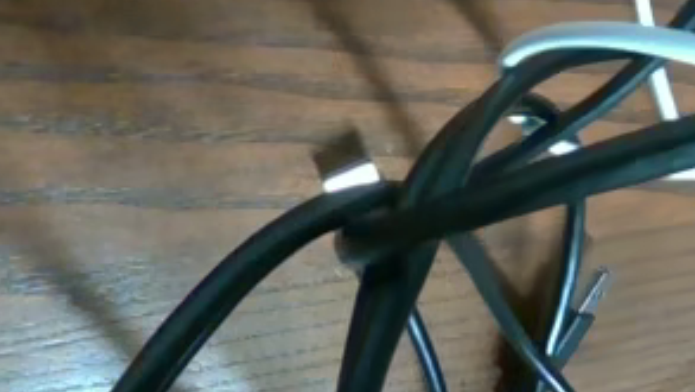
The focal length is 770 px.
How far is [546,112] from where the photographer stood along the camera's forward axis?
0.184 metres

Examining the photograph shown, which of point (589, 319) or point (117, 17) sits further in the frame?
point (589, 319)

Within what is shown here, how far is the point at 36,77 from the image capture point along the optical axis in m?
0.153

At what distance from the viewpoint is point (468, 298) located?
7.76 inches

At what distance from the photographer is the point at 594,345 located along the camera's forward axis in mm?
215

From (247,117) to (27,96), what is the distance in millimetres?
45

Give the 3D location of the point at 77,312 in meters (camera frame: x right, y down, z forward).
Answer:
(-0.058, 0.025, 0.161)

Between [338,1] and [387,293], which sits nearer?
[387,293]

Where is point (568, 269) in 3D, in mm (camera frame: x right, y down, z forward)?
(57, 19, 201)

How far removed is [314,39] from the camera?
0.569ft

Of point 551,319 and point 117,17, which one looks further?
point 551,319

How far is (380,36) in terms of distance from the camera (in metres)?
0.179

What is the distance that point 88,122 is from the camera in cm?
15.8

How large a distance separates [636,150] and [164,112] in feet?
0.340

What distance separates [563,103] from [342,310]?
74mm

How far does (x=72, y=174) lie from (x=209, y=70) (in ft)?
0.118

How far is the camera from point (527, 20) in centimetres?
19.3
